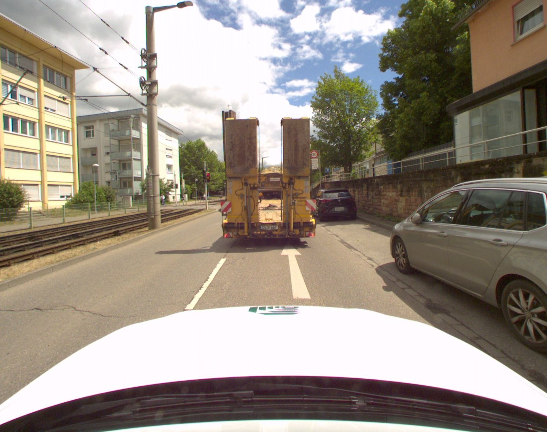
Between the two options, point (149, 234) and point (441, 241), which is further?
point (149, 234)

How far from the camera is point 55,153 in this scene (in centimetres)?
2743

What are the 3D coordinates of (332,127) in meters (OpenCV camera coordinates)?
(4.65, -6.99, 24.18)

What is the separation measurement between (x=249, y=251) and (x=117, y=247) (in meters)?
3.76

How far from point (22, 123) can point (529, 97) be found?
3406 centimetres

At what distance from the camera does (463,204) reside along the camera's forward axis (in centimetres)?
396

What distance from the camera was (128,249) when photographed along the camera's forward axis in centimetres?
822

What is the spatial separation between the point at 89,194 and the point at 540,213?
98.1 ft

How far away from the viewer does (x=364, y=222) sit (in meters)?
13.3

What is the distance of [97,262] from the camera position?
266 inches

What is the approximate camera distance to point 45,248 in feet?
29.7

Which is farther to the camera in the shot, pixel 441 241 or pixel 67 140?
pixel 67 140

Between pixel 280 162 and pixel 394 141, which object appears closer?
pixel 280 162

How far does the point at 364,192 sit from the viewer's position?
16294mm

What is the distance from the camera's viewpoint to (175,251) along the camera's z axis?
25.8ft

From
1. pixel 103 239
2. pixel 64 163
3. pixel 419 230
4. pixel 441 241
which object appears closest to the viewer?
pixel 441 241

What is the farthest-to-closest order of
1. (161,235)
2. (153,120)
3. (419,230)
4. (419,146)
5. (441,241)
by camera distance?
(419,146), (153,120), (161,235), (419,230), (441,241)

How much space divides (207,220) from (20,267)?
990 cm

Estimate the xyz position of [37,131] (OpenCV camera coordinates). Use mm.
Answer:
(-20182, -7189, 25421)

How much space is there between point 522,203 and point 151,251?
7552 mm

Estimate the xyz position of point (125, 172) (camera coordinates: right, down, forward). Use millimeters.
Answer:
(-21228, -6166, 43125)

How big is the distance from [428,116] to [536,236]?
43.6 ft

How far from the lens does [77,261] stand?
690 centimetres
